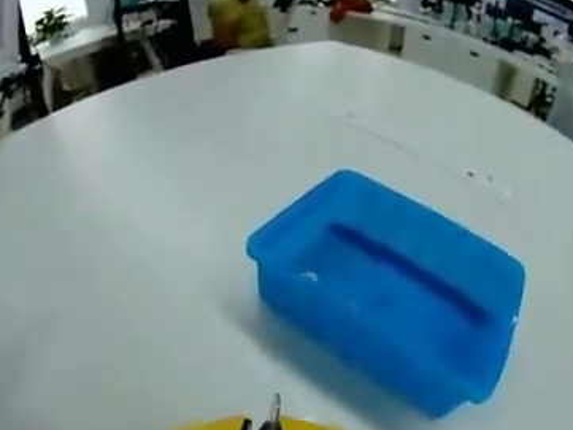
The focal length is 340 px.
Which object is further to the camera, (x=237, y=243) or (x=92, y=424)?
(x=237, y=243)

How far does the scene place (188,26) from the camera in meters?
2.232

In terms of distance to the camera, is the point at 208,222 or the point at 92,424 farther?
the point at 208,222

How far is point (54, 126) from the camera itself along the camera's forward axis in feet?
1.617

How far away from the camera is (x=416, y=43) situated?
2.260m

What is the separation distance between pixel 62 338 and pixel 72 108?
0.554 meters

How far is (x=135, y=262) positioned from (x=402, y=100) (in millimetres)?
547

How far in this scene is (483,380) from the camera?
0.137 meters

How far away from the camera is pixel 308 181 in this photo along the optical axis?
35.0 centimetres

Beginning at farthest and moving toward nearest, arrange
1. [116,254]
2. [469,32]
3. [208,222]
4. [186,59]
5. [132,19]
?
[469,32], [186,59], [132,19], [208,222], [116,254]

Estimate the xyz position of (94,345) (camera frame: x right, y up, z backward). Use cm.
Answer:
(-13.1, -8.7, -19.0)

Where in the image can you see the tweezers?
(275, 413)

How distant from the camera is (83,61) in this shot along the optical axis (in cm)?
216.6

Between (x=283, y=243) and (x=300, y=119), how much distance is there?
290 mm

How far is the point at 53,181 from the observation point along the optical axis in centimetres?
34.7

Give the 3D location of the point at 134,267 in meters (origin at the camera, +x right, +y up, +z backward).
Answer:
(-0.122, -0.040, -0.247)

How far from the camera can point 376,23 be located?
2864mm

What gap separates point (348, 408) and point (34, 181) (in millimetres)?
441
